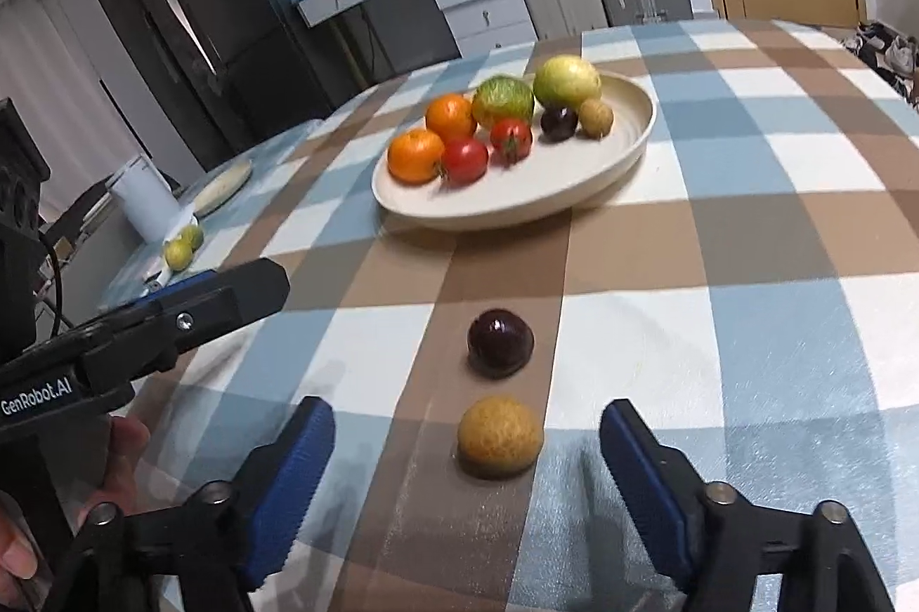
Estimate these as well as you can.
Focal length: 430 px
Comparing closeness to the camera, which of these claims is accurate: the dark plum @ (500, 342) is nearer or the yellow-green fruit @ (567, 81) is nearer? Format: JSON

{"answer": "the dark plum is nearer"}

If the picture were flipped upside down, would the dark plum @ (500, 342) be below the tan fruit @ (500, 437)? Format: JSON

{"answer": "yes"}

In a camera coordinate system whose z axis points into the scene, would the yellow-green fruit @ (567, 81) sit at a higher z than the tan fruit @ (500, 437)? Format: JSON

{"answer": "yes"}

